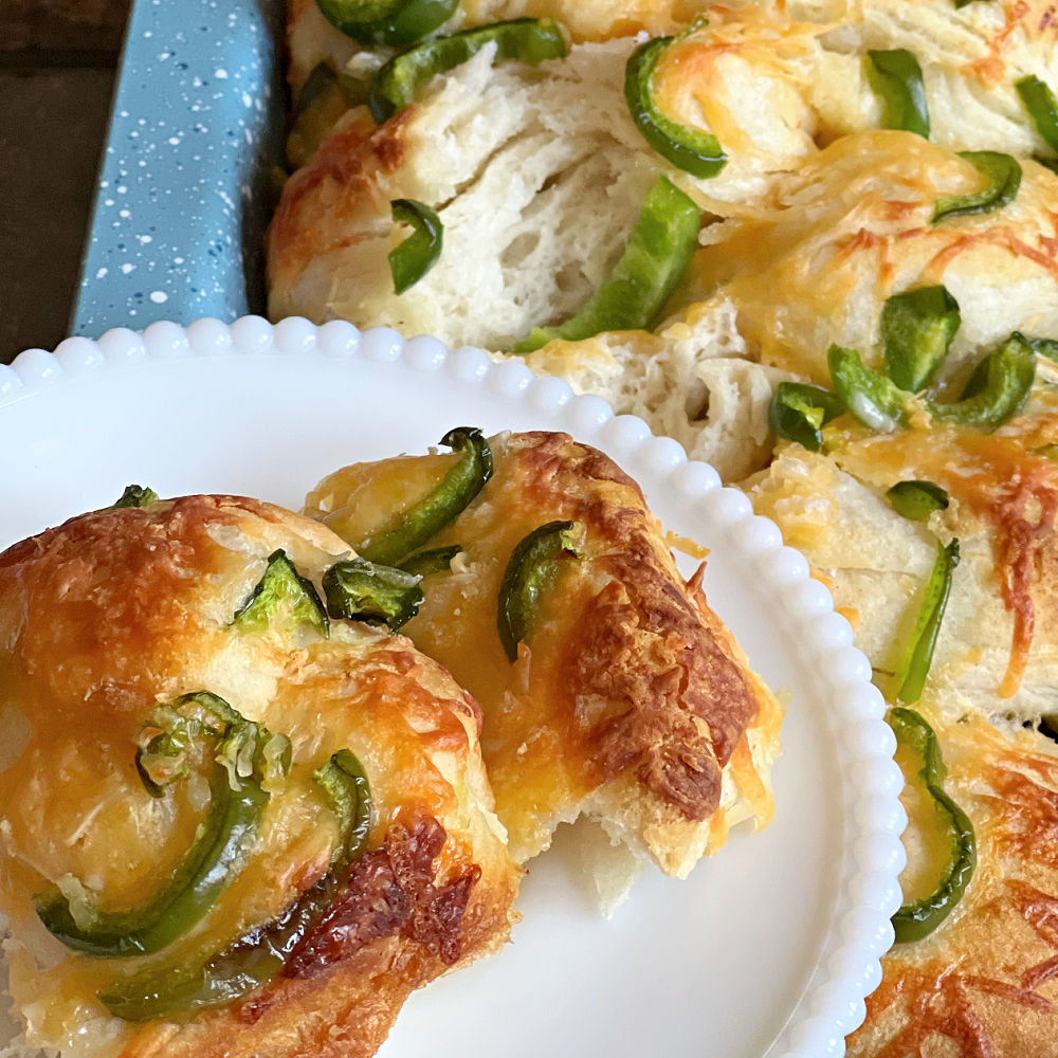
sensor-to-cheesy pull-apart bread @ [569, 642] distance (meters): 0.283
depth reading for pixel [93, 882] (meters): 0.246
est. distance pixel [93, 882] to the cheesy pull-apart bread @ [569, 642] (meters): 0.080
straight-line distance pixel [808, 666] to pixel [936, 490] (meters): 0.057
